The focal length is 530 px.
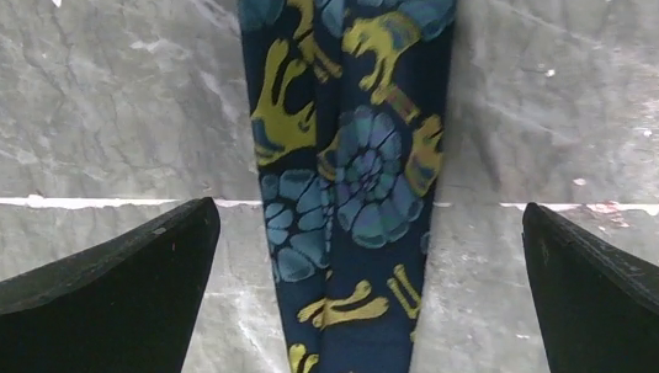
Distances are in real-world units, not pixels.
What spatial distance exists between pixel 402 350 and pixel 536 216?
81 millimetres

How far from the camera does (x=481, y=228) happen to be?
173 mm

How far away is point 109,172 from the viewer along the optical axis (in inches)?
7.64

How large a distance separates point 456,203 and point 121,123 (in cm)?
11.6

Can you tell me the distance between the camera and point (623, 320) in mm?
82

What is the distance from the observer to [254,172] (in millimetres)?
183

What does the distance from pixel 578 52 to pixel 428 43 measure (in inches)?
1.78

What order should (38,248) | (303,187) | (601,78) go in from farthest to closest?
1. (38,248)
2. (303,187)
3. (601,78)

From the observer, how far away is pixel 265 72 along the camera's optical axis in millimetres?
164

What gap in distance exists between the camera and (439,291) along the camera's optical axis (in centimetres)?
18.4

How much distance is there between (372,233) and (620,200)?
0.263 feet

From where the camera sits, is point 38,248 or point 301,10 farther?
point 38,248

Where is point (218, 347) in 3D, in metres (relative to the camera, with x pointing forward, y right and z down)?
(0.209, -0.041, 0.060)

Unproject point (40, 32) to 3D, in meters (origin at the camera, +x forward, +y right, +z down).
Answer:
(0.182, -0.094, -0.051)

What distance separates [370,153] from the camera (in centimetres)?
16.5

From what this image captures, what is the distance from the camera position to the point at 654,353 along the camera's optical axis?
0.07 m

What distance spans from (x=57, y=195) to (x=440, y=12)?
0.15 metres

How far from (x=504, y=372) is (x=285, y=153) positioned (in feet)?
0.36

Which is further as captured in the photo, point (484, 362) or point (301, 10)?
point (484, 362)

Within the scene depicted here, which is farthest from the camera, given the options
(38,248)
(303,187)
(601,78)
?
(38,248)

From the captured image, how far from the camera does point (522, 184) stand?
166mm

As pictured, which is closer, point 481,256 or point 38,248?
point 481,256

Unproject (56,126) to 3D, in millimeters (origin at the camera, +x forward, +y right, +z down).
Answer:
(192, -93, -21)
